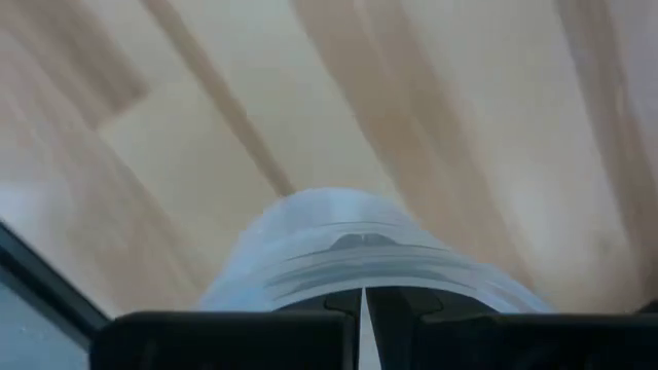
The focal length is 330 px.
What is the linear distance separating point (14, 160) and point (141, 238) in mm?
54

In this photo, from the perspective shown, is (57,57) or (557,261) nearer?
(57,57)

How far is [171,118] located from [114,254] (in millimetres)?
66

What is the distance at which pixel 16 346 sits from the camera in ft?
0.502

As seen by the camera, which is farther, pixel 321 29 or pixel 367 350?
pixel 367 350

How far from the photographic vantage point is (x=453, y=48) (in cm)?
13.2

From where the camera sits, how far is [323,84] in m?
0.131

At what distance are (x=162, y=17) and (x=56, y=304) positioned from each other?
0.133 metres

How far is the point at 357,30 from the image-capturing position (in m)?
0.126

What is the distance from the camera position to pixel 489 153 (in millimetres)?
148

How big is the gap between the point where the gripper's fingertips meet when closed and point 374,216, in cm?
4.5

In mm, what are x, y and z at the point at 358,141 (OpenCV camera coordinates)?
(12, -19, 140)

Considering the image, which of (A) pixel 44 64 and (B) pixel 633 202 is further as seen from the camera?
(B) pixel 633 202

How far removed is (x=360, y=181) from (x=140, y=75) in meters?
0.095

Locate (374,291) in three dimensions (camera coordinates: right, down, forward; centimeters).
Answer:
(1.2, 2.7, 8.7)

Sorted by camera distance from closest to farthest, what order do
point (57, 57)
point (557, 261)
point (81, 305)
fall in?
point (57, 57), point (81, 305), point (557, 261)

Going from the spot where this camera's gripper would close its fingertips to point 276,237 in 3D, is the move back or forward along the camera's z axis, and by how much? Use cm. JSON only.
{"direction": "forward", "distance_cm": 4.1}

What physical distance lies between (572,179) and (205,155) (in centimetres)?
16.7

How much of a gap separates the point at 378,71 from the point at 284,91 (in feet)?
0.125

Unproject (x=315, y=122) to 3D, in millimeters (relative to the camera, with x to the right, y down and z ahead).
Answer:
(-6, -26, 136)

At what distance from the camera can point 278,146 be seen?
13.7 centimetres

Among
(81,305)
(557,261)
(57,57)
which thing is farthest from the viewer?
(557,261)

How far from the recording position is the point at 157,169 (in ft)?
0.441

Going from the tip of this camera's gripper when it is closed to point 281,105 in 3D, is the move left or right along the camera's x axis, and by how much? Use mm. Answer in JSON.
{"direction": "left", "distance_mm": 29}

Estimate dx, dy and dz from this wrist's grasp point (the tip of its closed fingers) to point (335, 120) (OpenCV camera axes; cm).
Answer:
(-0.8, -4.6, 2.7)

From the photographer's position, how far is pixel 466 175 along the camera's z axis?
150 mm

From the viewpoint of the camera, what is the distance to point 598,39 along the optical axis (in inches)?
5.41
